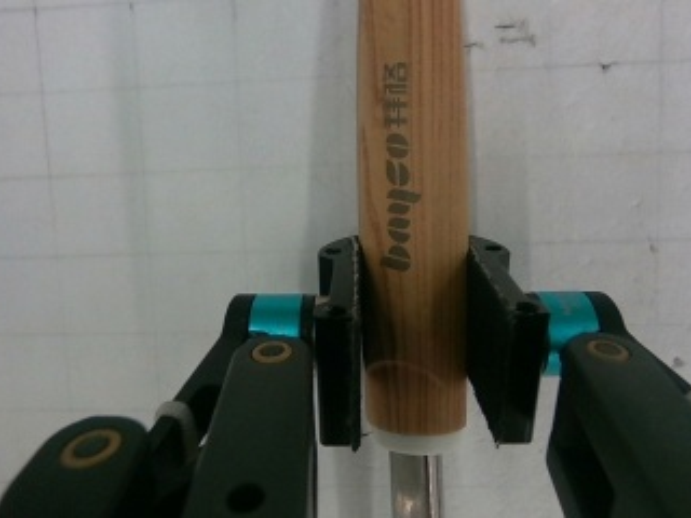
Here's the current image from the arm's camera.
The spot at <432, 402> sits 8.2 centimeters from the camera.
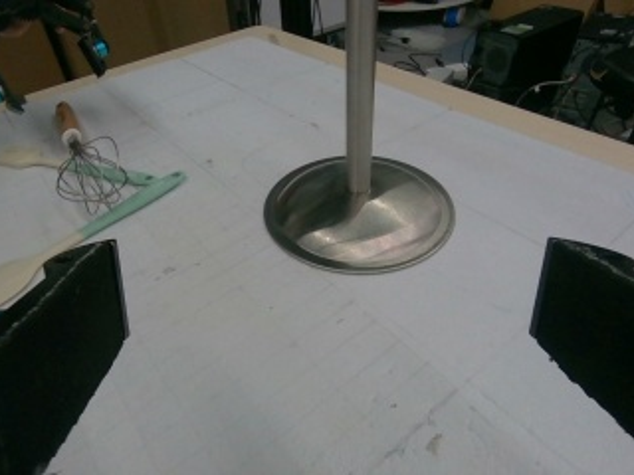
The spot at <228, 386> sits 23.1 centimeters from the camera.
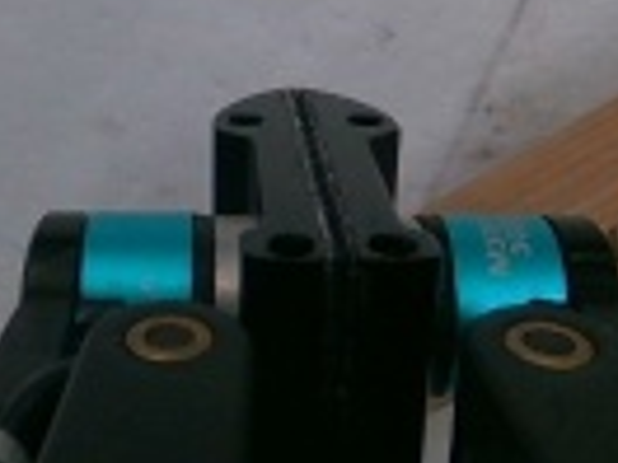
The spot at <283, 95> sits 9.9 centimeters from the camera.
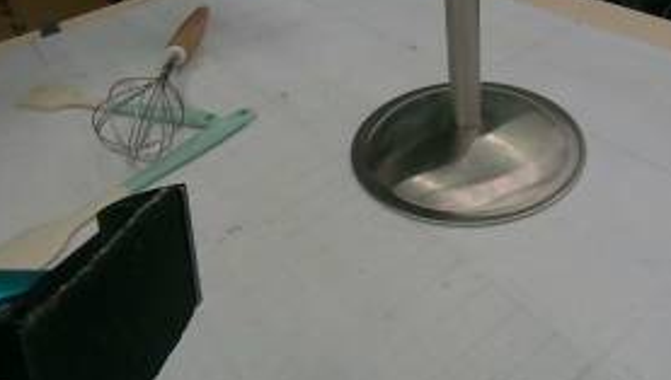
The spot at <136, 279> sits 7.8 centimeters from the camera.
